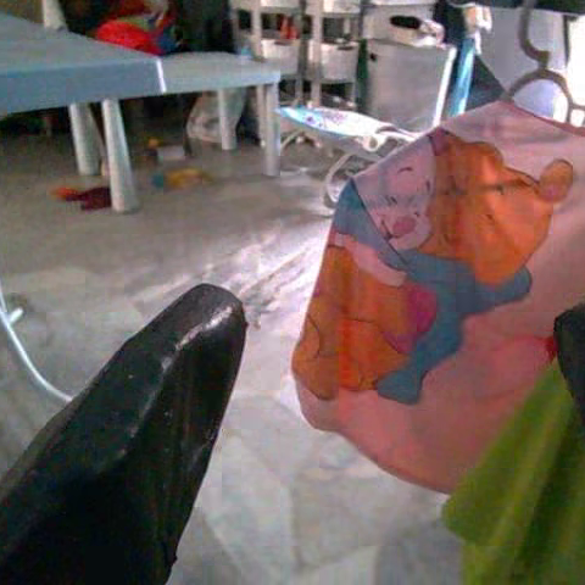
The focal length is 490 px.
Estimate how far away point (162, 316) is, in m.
0.090
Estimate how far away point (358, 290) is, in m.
0.528
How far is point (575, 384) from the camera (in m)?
0.094
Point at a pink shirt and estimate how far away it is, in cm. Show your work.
Pixel: (480, 279)
Edge pixels: (320, 428), (581, 128)
Span in pixels = √((581 - 320)² + (428 - 128)²) = 398 px
Physical span ≈ 43.7 cm
Distance = focal length × physical span / span in pixels = 490 × 43.7 / 398 = 53.8 cm
